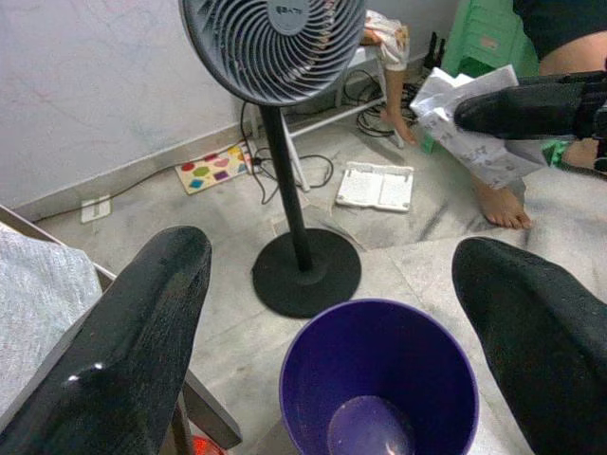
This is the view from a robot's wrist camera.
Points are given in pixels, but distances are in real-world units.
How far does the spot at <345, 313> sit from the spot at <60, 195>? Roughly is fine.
Around 108cm, point to point.
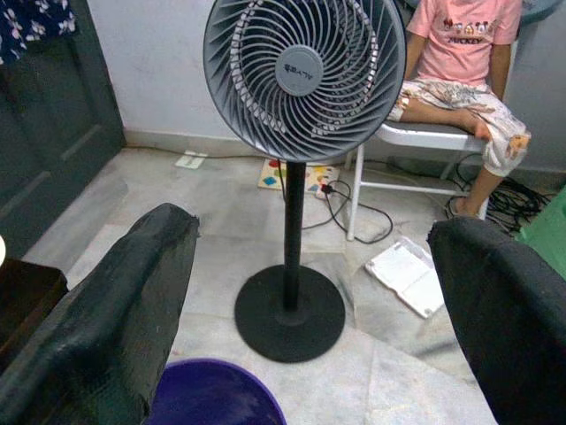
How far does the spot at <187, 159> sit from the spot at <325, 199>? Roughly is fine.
Around 58cm, point to point.
